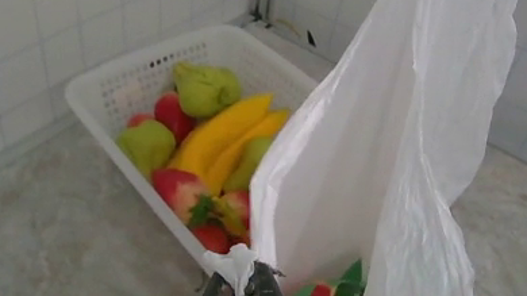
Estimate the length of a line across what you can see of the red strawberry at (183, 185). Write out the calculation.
True size ≈ 4.0 cm
Edges: (165, 202), (196, 175)
Apparent size = √((196 - 165)² + (202 - 175)²) = 41 px
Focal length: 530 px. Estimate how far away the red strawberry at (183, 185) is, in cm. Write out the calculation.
Depth = focal length · true size / apparent size = 530 · 4.0 / 41 = 51.7 cm
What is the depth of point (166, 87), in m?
0.722
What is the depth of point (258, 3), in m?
0.994
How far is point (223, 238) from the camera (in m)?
0.555
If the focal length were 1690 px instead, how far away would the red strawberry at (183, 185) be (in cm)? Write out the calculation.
Depth = focal length · true size / apparent size = 1690 · 4.0 / 41 = 164.9 cm
